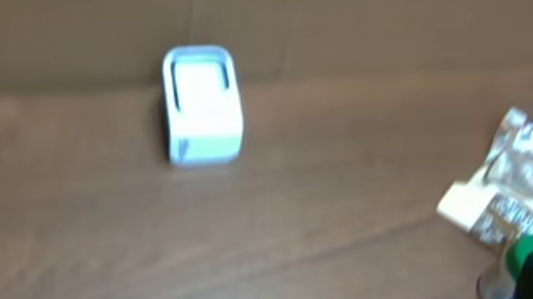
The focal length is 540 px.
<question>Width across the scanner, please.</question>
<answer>9.5 centimeters</answer>
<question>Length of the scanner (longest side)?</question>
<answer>15.2 centimeters</answer>
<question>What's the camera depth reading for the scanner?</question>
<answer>66.2 centimeters</answer>
